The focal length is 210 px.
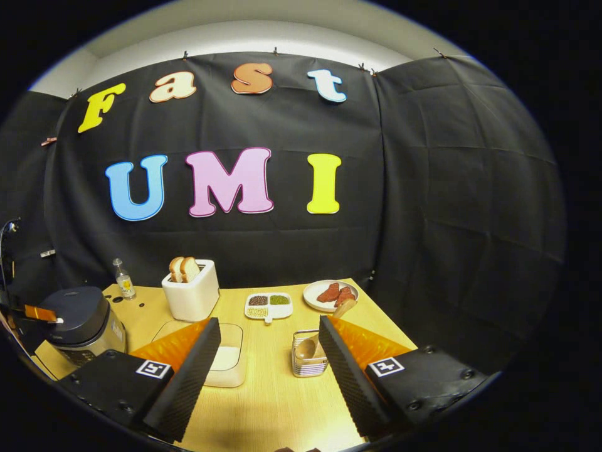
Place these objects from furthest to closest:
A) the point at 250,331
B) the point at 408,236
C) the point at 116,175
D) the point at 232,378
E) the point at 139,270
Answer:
1. the point at 408,236
2. the point at 139,270
3. the point at 116,175
4. the point at 250,331
5. the point at 232,378

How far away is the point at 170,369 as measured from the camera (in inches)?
2.08

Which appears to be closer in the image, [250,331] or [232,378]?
[232,378]

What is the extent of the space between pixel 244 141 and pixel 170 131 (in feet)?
1.098

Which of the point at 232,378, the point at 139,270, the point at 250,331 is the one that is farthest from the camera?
the point at 139,270

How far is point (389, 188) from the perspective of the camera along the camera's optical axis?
99.2cm

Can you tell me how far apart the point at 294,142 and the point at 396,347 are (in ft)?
2.948

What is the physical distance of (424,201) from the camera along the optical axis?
0.817 metres

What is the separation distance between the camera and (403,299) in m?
0.888

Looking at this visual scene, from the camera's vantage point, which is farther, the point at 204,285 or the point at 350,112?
the point at 350,112

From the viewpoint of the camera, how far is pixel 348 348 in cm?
9.0

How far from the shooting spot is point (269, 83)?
0.740 meters

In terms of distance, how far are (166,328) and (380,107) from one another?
151.0cm

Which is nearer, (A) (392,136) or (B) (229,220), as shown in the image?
(B) (229,220)

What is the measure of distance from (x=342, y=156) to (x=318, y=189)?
23.8 cm

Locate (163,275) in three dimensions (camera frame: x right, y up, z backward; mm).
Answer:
(-593, -247, -713)

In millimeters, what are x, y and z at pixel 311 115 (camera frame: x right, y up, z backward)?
(76, 606, -845)

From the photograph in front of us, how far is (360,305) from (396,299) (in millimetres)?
462

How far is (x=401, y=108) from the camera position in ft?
2.681

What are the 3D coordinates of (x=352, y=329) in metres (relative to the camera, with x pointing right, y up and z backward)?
(0.036, -0.076, -0.114)

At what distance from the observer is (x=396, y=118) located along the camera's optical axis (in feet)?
2.848

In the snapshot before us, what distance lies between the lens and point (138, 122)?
556mm

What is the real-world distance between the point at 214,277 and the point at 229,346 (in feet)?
0.979
